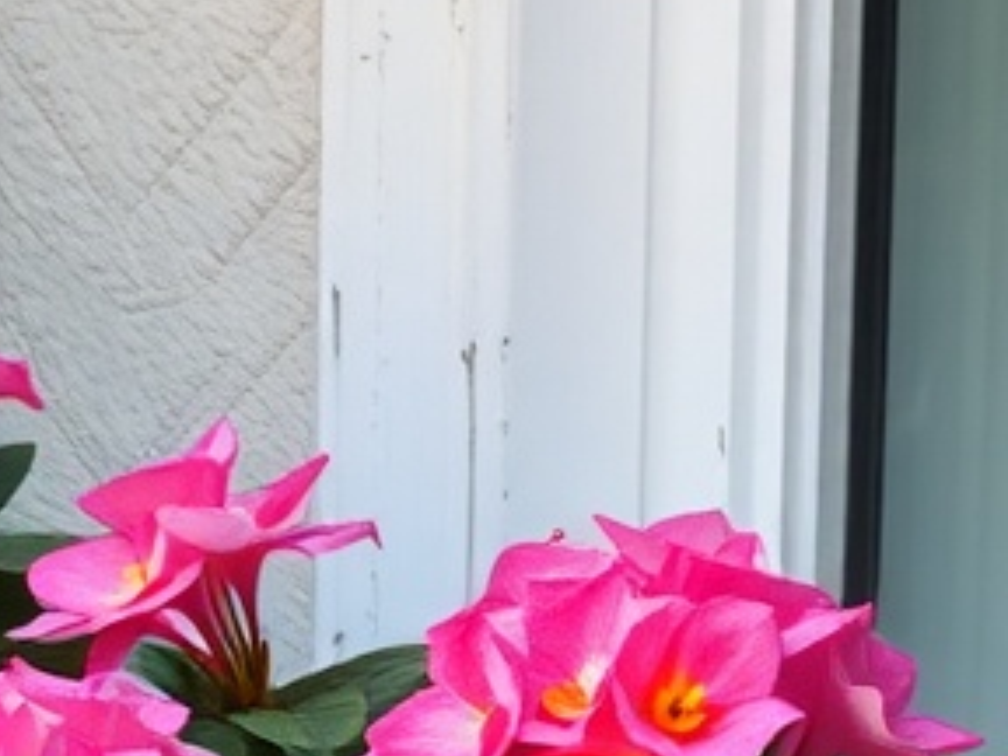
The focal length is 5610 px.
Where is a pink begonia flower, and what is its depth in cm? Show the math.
Location: (176, 551)
Edge pixels: (15, 628), (323, 463)
Apparent size = sqrt((323 - 15)^2 + (628 - 463)^2) = 349 px
Physical size ≈ 12.2 cm
Distance from the camera = focal length * physical size / apparent size = 5610 * 12.2 / 349 = 196.1 cm
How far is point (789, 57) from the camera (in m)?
2.117
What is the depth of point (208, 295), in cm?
229.0
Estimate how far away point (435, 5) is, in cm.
213.2
